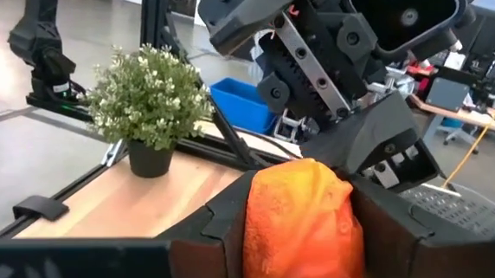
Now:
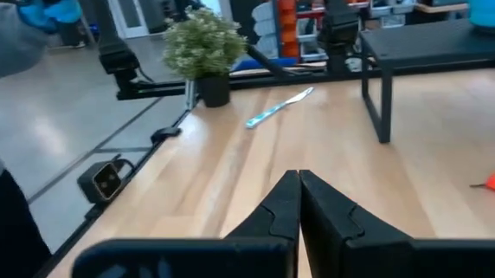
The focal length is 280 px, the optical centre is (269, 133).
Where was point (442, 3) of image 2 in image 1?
[434, 103]
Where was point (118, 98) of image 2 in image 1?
[28, 102]
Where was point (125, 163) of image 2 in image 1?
out of view
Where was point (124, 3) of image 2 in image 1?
out of view
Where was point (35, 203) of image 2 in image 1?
out of view
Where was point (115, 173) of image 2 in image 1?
out of view
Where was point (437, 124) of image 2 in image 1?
out of view
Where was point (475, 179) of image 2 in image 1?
out of view
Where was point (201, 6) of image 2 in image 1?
[173, 41]
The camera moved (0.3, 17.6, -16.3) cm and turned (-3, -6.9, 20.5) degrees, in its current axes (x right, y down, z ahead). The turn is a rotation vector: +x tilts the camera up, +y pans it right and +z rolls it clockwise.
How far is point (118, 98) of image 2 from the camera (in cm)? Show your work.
In image 1: (28, 102)
Lens distortion: small
Without the rotation = (28, 102) rotated by (3, 6.9, -20.5) degrees = (83, 164)
Parallax in y = 164 - 98 = 66 px
Pixels from centre = 164 - 133 = 31 px
Depth = (focal length × move down - pixels from centre × move ahead) / parallax = (280 × 17.6 - 31 × (-16.3)) / 66 = (4928 - (-505.3)) / 66 = 5433.3 / 66 = 82.3 cm
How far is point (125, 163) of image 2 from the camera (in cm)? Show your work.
In image 1: out of view, so can't triangulate
Depth by eye ≈ 46.6 cm
